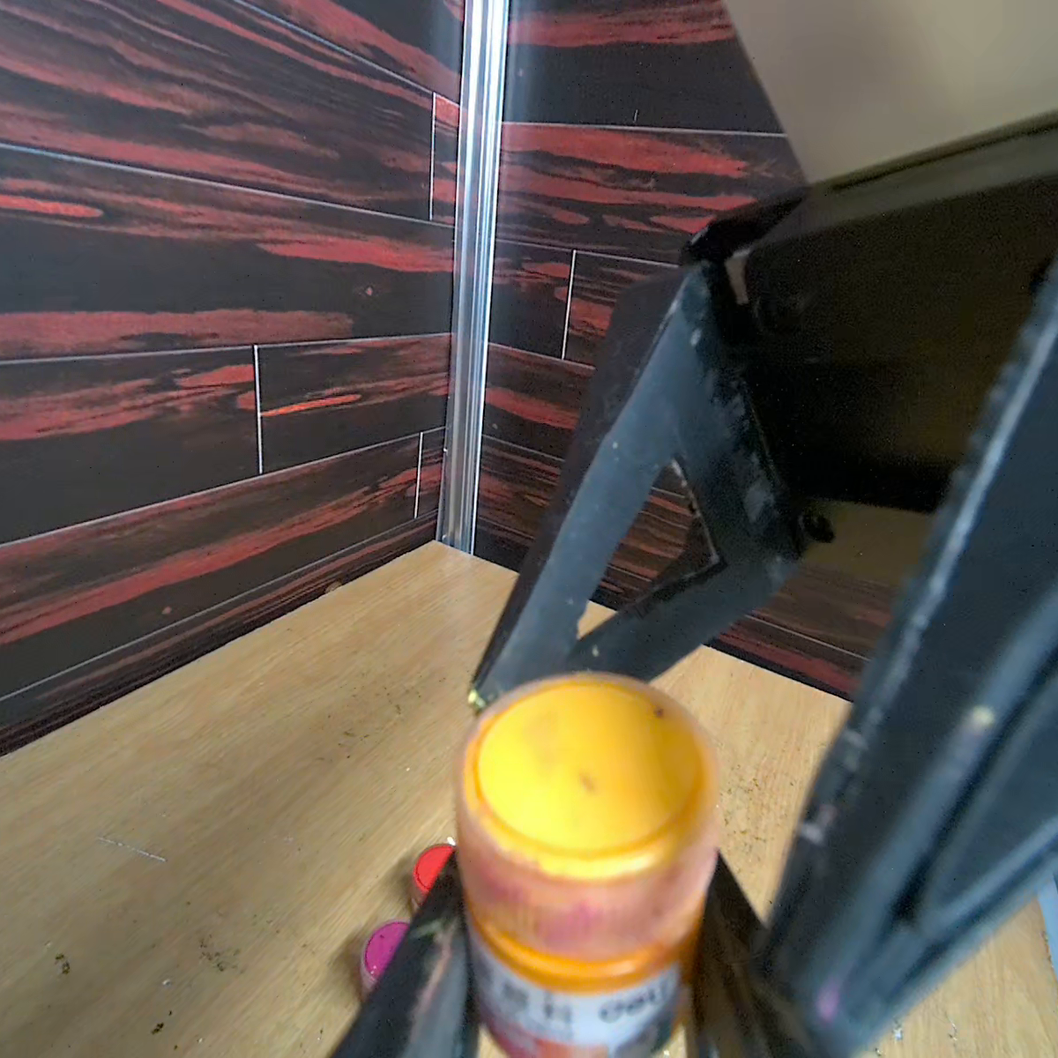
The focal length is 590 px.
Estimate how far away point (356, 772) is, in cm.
44.9
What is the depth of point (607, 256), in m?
0.634
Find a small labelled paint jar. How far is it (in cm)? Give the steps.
Position in the image: (607, 755)
Edge pixels: (461, 865), (713, 865)
Apparent span = 713 − 461 = 252 px
True span ≈ 2.9 cm
Distance = focal length × true span ÷ apparent span = 590 × 2.9 ÷ 252 = 6.8 cm
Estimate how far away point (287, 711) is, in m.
0.494
